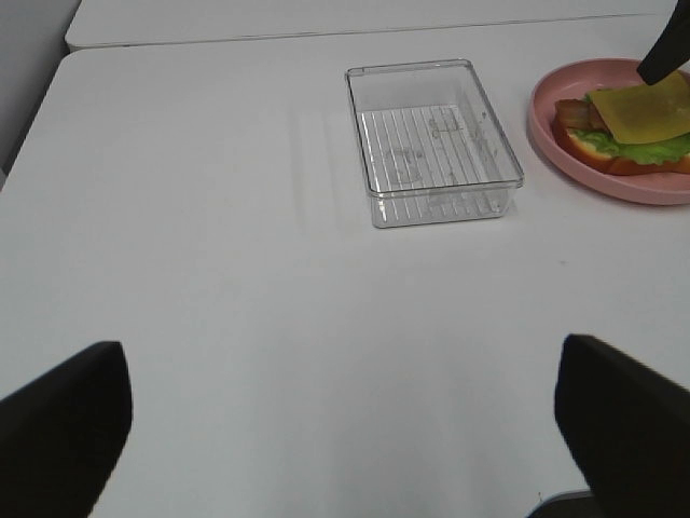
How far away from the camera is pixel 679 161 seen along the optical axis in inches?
19.83

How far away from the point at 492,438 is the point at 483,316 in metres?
0.095

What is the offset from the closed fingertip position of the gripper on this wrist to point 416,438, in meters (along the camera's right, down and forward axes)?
(0.049, 0.103, 0.234)

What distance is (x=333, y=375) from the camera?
38.6cm

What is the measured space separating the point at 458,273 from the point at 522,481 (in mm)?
164

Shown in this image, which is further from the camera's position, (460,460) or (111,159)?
(111,159)

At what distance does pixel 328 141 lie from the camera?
55.9 centimetres

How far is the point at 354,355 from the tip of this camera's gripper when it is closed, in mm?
281

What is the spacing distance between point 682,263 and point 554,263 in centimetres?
10.6

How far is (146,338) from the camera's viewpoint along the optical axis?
40.7 cm

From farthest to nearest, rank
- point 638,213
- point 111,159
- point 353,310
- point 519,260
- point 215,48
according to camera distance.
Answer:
1. point 215,48
2. point 111,159
3. point 638,213
4. point 519,260
5. point 353,310

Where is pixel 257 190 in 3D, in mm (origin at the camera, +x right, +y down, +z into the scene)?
(-83, -43, 512)

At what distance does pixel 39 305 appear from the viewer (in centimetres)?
42.7

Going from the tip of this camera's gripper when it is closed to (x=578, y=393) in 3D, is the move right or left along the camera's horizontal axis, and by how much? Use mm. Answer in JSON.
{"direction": "right", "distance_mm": 49}

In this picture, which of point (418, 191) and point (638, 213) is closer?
point (418, 191)

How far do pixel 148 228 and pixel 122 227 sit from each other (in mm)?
23

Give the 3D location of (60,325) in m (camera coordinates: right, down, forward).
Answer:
(-0.218, 0.069, 0.415)

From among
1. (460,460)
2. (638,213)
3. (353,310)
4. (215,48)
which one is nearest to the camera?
(460,460)

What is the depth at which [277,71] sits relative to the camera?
64.5 centimetres

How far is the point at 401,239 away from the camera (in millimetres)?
471

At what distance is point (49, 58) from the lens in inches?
26.18

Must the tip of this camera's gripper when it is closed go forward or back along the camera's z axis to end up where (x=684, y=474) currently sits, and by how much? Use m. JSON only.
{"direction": "back", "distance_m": 0.039}

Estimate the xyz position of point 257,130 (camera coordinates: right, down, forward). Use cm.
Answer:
(-9.2, -11.3, 57.2)

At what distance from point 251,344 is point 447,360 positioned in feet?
0.481

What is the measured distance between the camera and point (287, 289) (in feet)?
1.429

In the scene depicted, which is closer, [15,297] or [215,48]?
[15,297]

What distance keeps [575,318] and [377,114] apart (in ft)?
0.985
